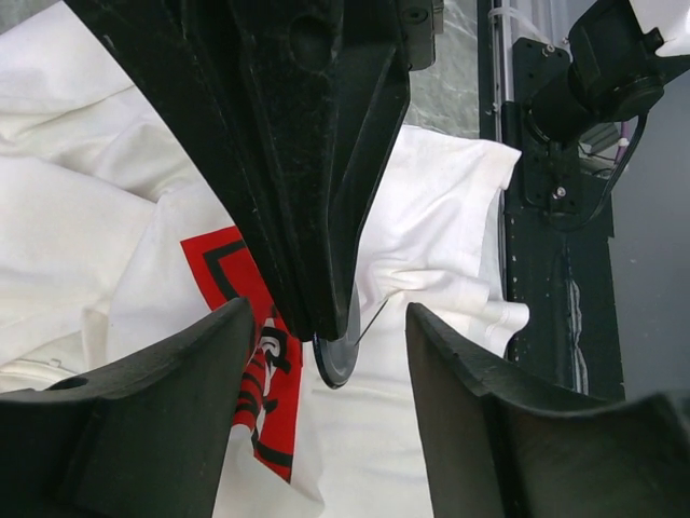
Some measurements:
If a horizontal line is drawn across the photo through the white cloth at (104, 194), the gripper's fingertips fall below it.
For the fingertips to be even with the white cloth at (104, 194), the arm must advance 13 centimeters.
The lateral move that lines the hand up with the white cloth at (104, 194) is 16 centimeters left.
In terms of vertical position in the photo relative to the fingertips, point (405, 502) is further down.
